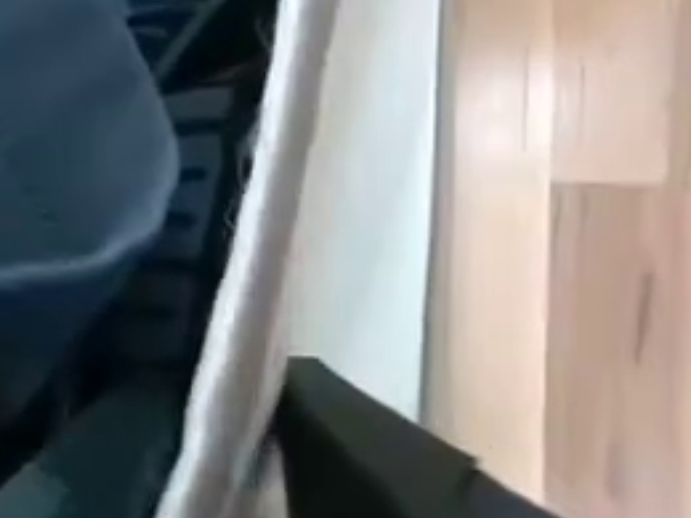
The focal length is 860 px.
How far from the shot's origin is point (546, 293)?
257mm

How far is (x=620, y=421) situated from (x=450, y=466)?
187 mm

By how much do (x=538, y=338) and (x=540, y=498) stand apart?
0.043 metres

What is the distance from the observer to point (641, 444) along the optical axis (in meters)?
0.252

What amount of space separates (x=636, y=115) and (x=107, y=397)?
208 millimetres

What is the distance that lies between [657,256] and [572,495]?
6.9cm

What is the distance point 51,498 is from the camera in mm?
65

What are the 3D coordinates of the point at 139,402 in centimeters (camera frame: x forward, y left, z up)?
(8.7, 2.1, -1.5)

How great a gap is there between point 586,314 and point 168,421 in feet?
0.625

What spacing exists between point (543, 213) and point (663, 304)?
0.127 feet

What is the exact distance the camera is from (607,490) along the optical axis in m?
0.251

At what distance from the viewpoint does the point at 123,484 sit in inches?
2.70

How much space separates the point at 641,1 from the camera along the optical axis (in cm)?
26.3

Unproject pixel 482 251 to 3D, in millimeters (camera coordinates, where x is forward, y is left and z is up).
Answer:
(259, -37, 2)

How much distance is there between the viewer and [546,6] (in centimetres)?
26.4

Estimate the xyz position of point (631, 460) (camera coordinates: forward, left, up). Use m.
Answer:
(0.252, -0.074, -0.054)

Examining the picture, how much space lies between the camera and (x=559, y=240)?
0.846 feet

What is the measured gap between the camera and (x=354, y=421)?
0.088 meters
